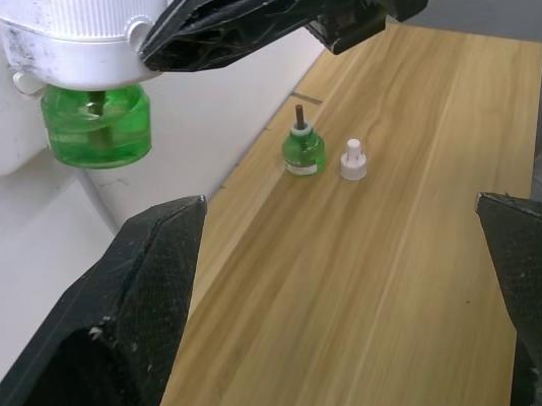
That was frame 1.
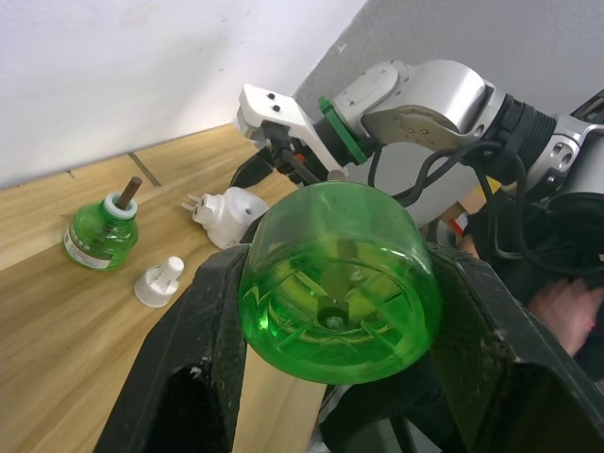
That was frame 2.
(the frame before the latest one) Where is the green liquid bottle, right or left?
left
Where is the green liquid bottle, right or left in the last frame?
left
